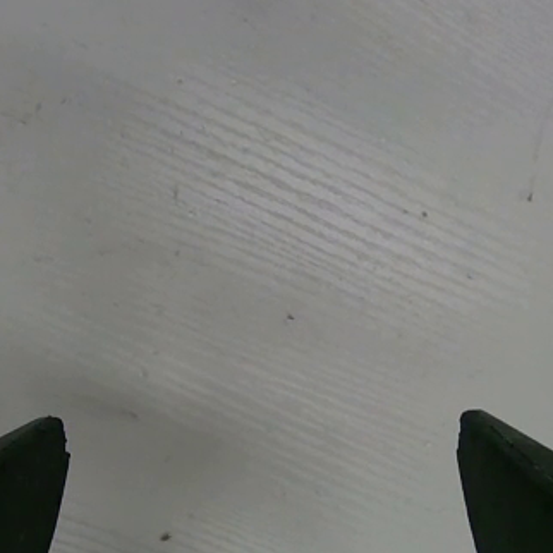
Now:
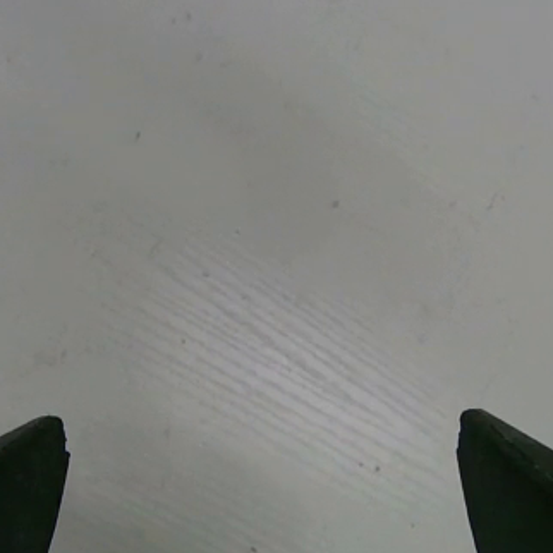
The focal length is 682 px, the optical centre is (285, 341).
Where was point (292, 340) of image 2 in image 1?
[311, 66]
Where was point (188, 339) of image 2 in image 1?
[184, 74]
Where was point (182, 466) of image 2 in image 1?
[198, 227]
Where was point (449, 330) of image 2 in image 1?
[500, 38]
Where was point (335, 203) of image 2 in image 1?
out of view
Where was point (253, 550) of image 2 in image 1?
[290, 315]
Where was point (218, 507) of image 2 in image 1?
[245, 270]
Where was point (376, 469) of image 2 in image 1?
[424, 213]
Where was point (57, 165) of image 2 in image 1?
out of view
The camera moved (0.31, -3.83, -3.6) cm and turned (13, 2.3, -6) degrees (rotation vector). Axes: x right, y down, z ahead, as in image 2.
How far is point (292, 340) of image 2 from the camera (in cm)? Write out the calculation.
In image 1: (311, 66)
Lens distortion: small
With the camera's turn undone = (311, 66) rotated by (-13, -2.3, 6) degrees = (302, 236)
Parallax in y = 236 - 340 = -104 px
Pixels from centre = 236 - 341 = -105 px
Depth = (focal length * move down - pixels from centre * move ahead) / parallax = (682 * (-3.83) - (-105) * (-3.6)) / (-104) = (-2612.06 - 378) / (-104) = -2990.06 / (-104) = 28.8 cm
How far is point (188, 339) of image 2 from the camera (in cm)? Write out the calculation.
In image 1: (184, 74)
Lens distortion: small
With the camera's turn undone = (184, 74) rotated by (-13, -2.3, 6) degrees = (182, 230)
Parallax in y = 230 - 339 = -109 px
Pixels from centre = 230 - 341 = -111 px
Depth = (focal length * move down - pixels from centre * move ahead) / parallax = (682 * (-3.83) - (-111) * (-3.6)) / (-109) = (-2612.06 - 399.6) / (-109) = -3011.66 / (-109) = 27.6 cm
